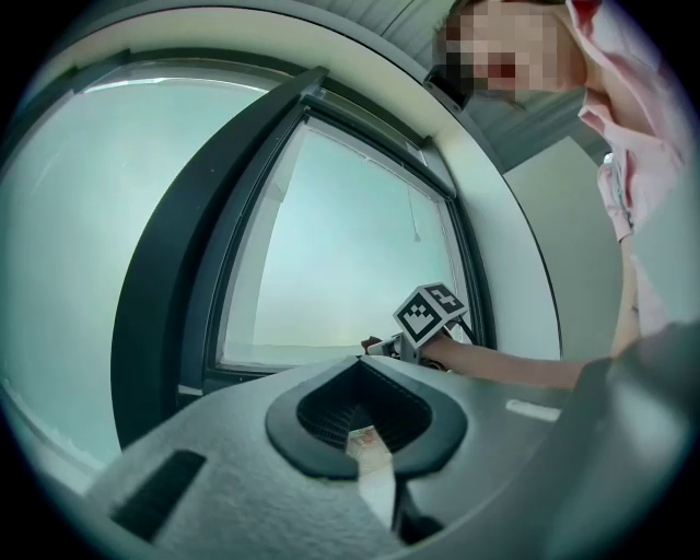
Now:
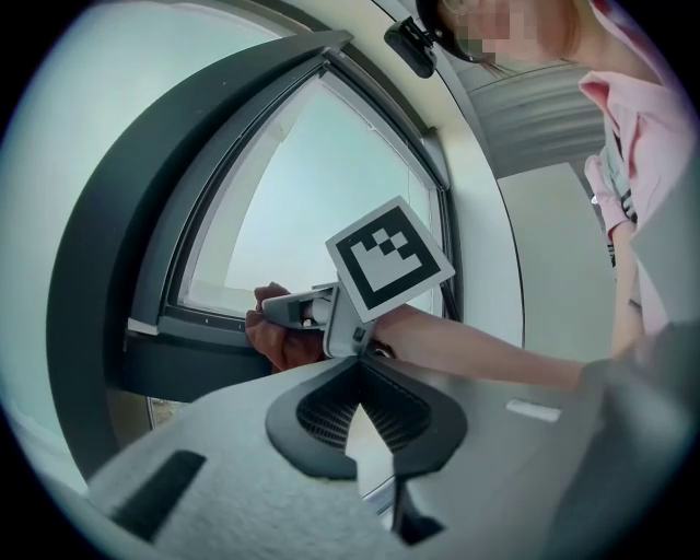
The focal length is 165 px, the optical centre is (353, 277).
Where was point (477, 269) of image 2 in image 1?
[500, 276]
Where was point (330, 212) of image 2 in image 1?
[338, 256]
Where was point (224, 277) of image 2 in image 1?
[252, 336]
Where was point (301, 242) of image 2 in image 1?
[314, 292]
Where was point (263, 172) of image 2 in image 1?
[270, 234]
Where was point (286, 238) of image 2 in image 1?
[300, 292]
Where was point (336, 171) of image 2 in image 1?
[338, 213]
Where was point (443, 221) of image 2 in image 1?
[457, 232]
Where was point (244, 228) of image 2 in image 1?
[262, 290]
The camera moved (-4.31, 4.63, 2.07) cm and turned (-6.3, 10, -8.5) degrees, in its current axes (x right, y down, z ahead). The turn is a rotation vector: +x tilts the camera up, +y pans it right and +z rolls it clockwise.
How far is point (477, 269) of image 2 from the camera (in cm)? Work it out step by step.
Same point in image 1: (500, 276)
Lens distortion: too large to triangulate
Depth: about 64.5 cm
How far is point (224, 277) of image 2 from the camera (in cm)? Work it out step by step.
Same point in image 1: (252, 336)
Lens distortion: too large to triangulate
Depth: about 20.9 cm
